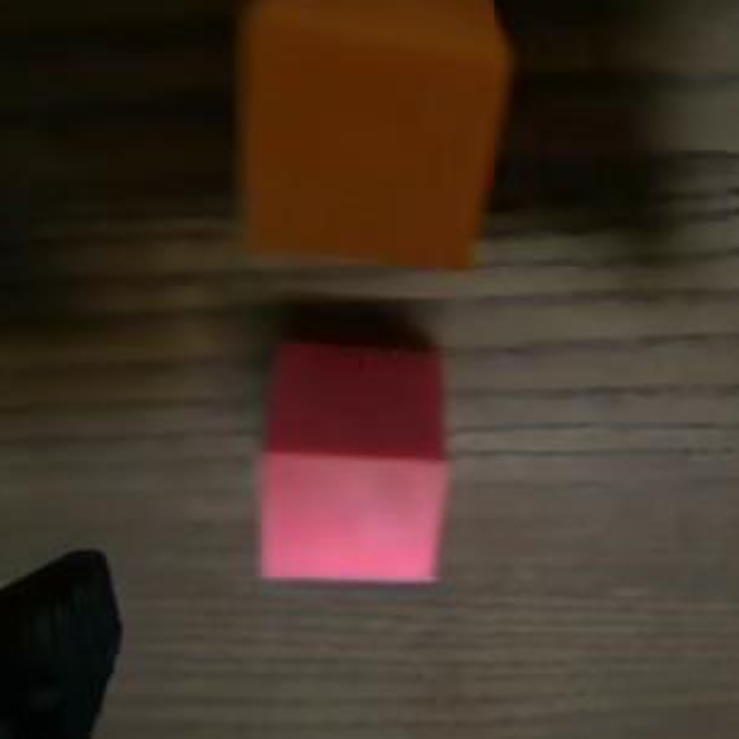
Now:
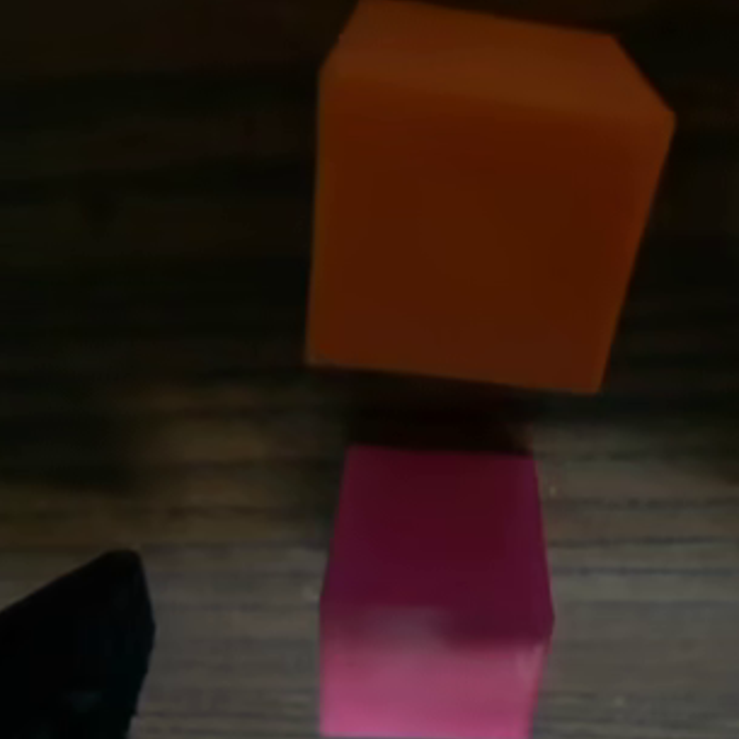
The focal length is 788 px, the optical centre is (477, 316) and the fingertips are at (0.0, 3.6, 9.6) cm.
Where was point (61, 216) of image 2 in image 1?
[36, 140]
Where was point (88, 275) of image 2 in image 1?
[59, 190]
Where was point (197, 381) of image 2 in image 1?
[153, 284]
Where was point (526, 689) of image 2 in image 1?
[430, 527]
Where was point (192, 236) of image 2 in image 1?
[144, 156]
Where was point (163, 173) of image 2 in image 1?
[118, 103]
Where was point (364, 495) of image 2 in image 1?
[294, 383]
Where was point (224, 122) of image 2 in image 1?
[167, 60]
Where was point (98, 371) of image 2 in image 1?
[69, 276]
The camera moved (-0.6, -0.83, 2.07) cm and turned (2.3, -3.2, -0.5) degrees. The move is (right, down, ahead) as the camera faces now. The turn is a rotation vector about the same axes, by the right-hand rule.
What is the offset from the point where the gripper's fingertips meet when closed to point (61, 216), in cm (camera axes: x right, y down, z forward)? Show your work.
In image 1: (36, 140)
Lens distortion: small
Without the rotation = (36, 140) rotated by (-2.3, 3.2, 0.5) degrees = (97, 174)
Parallax in y = 174 - 216 = -42 px
Pixels from centre = 174 - 316 = -142 px
Depth = (focal length · move down - pixels from centre · move ahead) / parallax = (788 · (-0.83) - (-142) · 2.07) / (-42) = (-654.04 - (-293.94)) / (-42) = -360.1 / (-42) = 8.6 cm
Right of the camera = (x - centre x) · depth / focal length = (61 - 477) · 8.6 / 788 = -4.5 cm
Down from the camera = (y - centre y) · depth / focal length = (216 - 316) · 8.6 / 788 = -1.1 cm
Offset = (right, down, depth) - fingertips = (-4.5, -1.1, 8.6) - (0.0, 3.6, 9.6) = (-4.5, -4.7, -1.0) cm
Is that point where the fingertips would close? no
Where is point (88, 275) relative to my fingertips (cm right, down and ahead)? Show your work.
In image 1: (59, 190)
Lens distortion: small
Without the rotation = (59, 190) rotated by (-2.3, 3.2, 0.5) degrees = (117, 222)
Parallax in y = 222 - 275 = -53 px
Pixels from centre = 222 - 316 = -94 px
Depth = (focal length · move down - pixels from centre · move ahead) / parallax = (788 · (-0.83) - (-94) · 2.07) / (-53) = (-654.04 - (-194.58)) / (-53) = -459.46 / (-53) = 8.7 cm
Right of the camera = (x - centre x) · depth / focal length = (88 - 477) · 8.7 / 788 = -4.3 cm
Down from the camera = (y - centre y) · depth / focal length = (275 - 316) · 8.7 / 788 = -0.5 cm
Offset = (right, down, depth) - fingertips = (-4.3, -0.5, 8.7) - (0.0, 3.6, 9.6) = (-4.3, -4.1, -0.9) cm
Is that point where the fingertips would close? no
